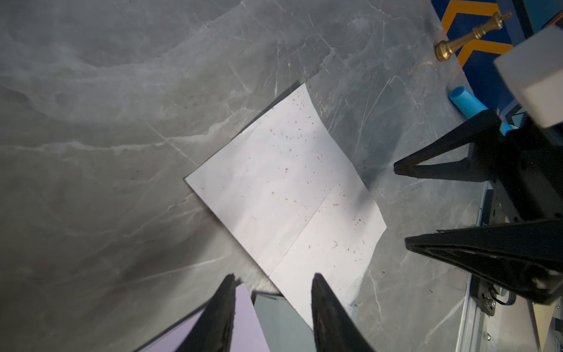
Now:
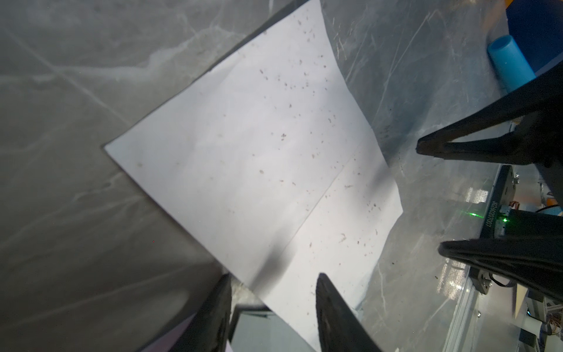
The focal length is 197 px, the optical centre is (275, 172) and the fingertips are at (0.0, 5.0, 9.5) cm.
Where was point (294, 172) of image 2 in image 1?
[294, 193]
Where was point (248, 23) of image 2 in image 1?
[262, 104]
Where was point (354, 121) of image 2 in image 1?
[337, 158]
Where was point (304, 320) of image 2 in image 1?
[307, 308]
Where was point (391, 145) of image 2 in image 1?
[369, 174]
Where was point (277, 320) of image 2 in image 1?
[284, 304]
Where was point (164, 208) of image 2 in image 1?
[216, 215]
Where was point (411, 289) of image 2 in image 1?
[406, 299]
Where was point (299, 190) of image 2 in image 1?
[299, 206]
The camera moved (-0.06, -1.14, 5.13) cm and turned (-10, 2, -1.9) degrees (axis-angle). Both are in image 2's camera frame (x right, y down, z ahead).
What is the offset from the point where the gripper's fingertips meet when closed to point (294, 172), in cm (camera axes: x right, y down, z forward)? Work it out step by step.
Match in image 1: (294, 193)
Lens distortion: small, but non-square pixels can throw off triangulation
Estimated depth ≈ 11.2 cm
Right of the camera = (x - centre x) * depth / focal length = (294 - 275) * 11.2 / 197 = 1.1 cm
Down from the camera = (y - centre y) * depth / focal length = (172 - 172) * 11.2 / 197 = 0.0 cm
From the fingertips = (right, down, depth) - fingertips = (1.1, 0.0, 11.2) - (0.0, 5.0, 9.5) = (1.1, -5.0, 1.7) cm
Between the fingers? no
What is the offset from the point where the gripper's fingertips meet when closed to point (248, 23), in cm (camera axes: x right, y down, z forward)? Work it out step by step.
Match in image 1: (262, 104)
Lens distortion: small
Without the rotation = (262, 104) rotated by (10, -2, 1.9) degrees = (257, 62)
Shift in y = 62 - 23 = 39 px
Pixels from centre = 62 - 172 = -110 px
Depth = (focal length * move down - pixels from centre * move ahead) / shift = (197 * (-1.14) - (-110) * 5.13) / 39 = (-224.58 - (-564.3)) / 39 = 339.72 / 39 = 8.7 cm
Right of the camera ≈ -1.2 cm
Down from the camera ≈ -6.1 cm
From the fingertips = (right, down, depth) - fingertips = (-1.2, -6.1, 8.7) - (0.0, 5.0, 9.5) = (-1.2, -11.1, -0.8) cm
Between the fingers? no
